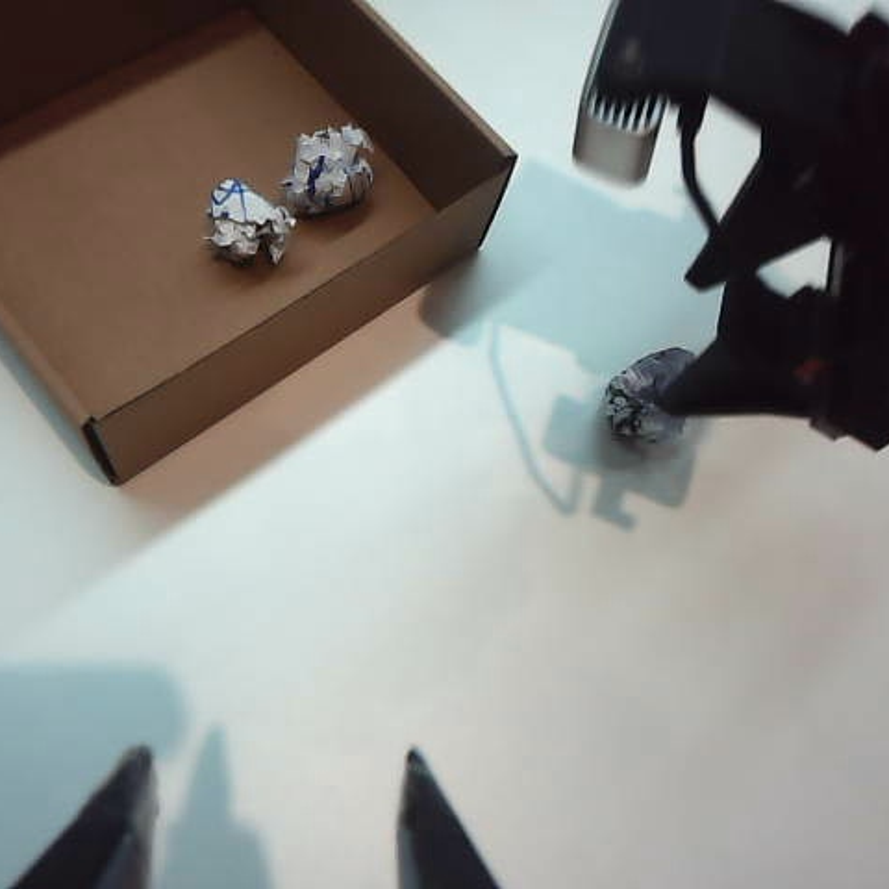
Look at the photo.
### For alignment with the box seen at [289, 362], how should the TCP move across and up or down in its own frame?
2.3 centimetres left, 6.1 centimetres down

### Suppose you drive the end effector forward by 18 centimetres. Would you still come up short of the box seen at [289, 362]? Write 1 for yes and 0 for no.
1

